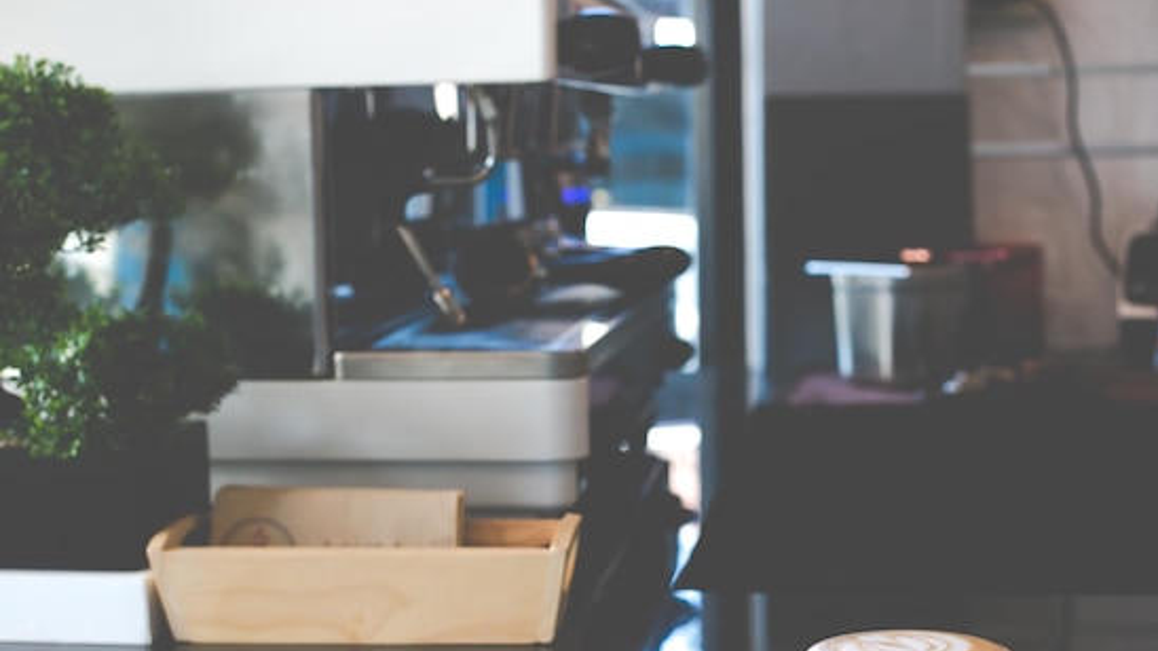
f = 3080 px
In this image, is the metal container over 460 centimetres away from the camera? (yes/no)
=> No.
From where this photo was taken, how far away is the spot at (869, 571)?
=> Around 310 centimetres.
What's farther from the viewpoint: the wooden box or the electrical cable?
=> The electrical cable.
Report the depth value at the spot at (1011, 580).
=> Around 317 centimetres.
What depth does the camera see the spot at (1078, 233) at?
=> Around 384 centimetres.
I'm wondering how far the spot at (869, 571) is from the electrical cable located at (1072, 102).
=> Around 94 centimetres.
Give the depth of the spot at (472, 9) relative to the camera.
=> Around 210 centimetres.
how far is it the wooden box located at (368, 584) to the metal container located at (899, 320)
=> Around 145 centimetres.
